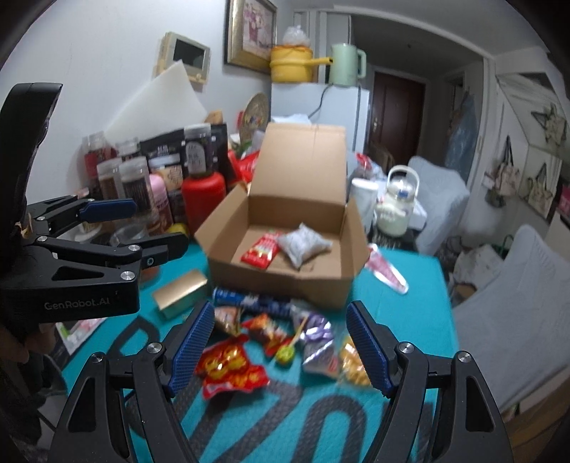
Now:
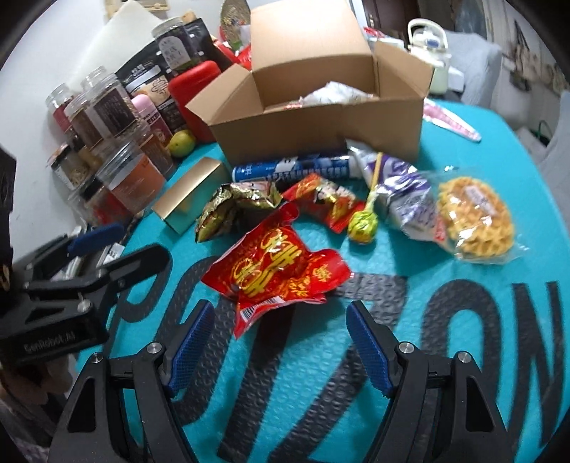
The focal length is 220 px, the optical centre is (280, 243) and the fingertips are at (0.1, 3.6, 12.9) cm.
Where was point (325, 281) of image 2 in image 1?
[255, 381]
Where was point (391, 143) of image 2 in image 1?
[323, 301]
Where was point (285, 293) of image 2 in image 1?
[232, 382]
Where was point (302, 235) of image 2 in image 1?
[248, 352]
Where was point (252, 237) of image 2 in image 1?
[219, 347]
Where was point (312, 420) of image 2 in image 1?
[234, 451]
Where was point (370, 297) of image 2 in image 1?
[279, 394]
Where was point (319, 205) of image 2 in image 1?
[262, 337]
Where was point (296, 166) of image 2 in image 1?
[256, 303]
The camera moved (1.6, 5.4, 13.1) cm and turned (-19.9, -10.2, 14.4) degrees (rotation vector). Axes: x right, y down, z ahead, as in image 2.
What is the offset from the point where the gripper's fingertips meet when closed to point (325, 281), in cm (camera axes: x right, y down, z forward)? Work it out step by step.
Match in image 1: (255, 381)
Lens distortion: too large to triangulate
Estimated depth ~ 13.5 cm
Right of the camera ~ 2.9 cm
Down from the camera ~ 2.4 cm
From the fingertips = (right, down, depth) - fingertips = (2.9, 2.4, 13.5) - (0.1, 3.6, 12.9) = (2.8, -1.2, 0.6) cm
If I closed now, would that point be between the fingertips? maybe
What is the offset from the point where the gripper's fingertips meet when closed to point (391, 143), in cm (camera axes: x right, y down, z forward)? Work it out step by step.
Match in image 1: (323, 301)
Lens distortion: too large to triangulate
Estimated depth ~ 19.5 cm
Right of the camera ~ 11.9 cm
Down from the camera ~ -10.6 cm
From the fingertips = (right, down, depth) - fingertips = (11.9, -10.6, 19.5) - (0.1, 3.6, 12.9) = (11.8, -14.2, 6.6) cm
If I closed now, would that point be between the fingertips? no
